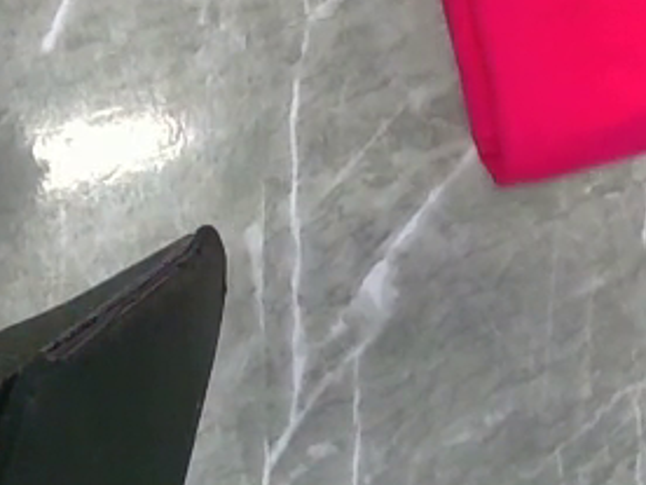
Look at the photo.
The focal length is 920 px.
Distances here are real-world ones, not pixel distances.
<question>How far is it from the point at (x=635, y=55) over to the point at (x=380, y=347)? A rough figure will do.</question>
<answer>137 millimetres</answer>
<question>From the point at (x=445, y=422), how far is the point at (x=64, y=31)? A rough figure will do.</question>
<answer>179 millimetres</answer>
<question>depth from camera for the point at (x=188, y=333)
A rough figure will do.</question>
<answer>139 millimetres</answer>
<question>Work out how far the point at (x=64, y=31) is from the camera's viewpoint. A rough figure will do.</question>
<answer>300 millimetres</answer>
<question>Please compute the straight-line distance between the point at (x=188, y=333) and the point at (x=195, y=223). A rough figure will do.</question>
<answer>170 millimetres</answer>
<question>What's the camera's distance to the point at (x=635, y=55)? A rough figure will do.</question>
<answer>312 millimetres</answer>
